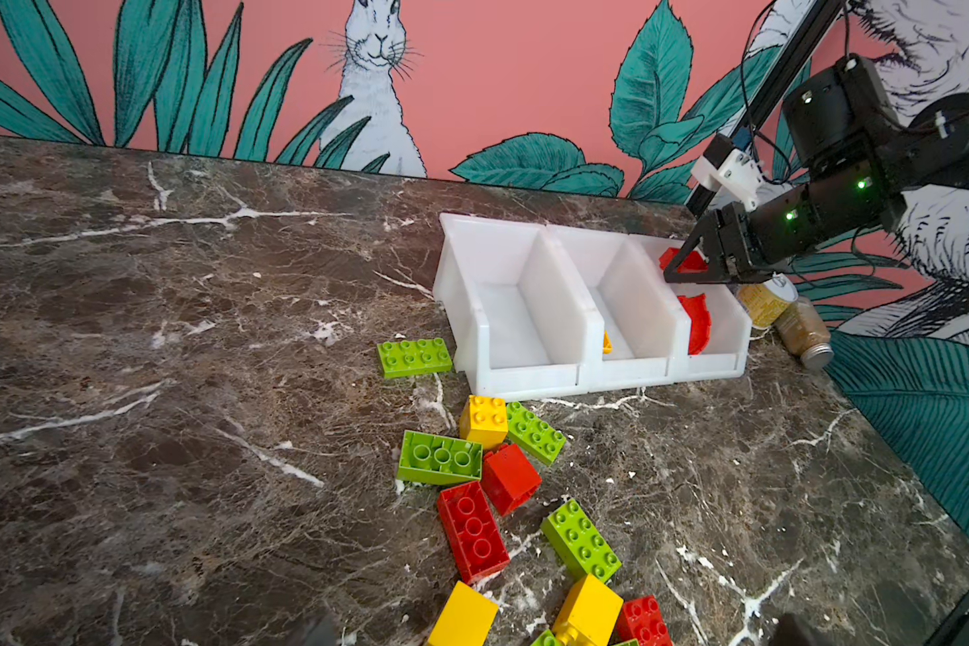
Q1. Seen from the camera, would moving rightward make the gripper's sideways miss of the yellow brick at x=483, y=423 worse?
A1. yes

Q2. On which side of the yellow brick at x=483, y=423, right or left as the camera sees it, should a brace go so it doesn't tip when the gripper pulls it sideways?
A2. right

